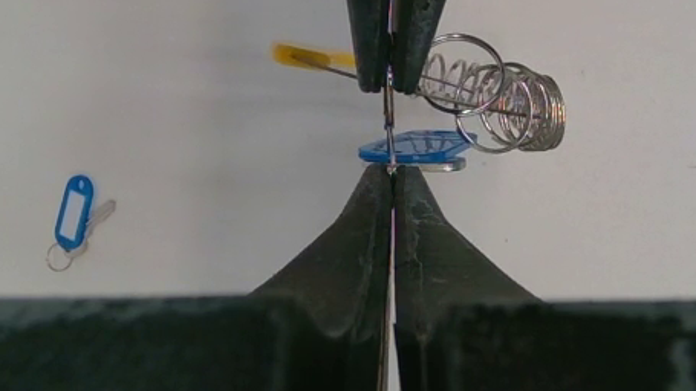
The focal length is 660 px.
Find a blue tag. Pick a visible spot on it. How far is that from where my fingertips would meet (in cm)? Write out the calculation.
Where the fingertips would meet: at (393, 179), depth ≈ 14.9 cm
Blue tag: at (75, 205), depth ≈ 41.6 cm
Forward = object depth − fingertip depth = 41.6 − 14.9 = 26.7 cm
Right of the fingertips ≈ -20.5 cm
Down from the fingertips ≈ 4.8 cm
Total distance = √(forward² + right² + down²) = √(26.7² + (-20.5)² + 4.8²) = 34.0 cm
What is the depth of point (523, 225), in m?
0.312
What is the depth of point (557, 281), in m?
0.306
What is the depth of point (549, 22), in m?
0.309
